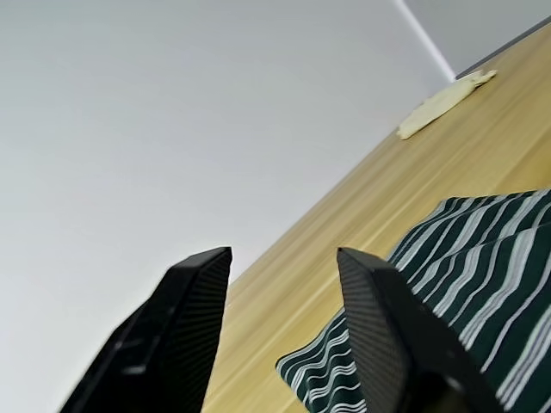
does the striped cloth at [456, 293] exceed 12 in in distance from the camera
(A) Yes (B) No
B
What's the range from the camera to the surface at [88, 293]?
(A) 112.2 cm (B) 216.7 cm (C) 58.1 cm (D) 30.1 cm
C
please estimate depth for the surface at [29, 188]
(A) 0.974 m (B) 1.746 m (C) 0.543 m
C
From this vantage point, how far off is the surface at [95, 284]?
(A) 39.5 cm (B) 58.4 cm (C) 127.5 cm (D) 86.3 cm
B
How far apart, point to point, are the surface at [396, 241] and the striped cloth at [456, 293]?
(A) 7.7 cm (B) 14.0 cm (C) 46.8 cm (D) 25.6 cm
B
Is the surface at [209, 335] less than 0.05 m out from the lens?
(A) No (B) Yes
A
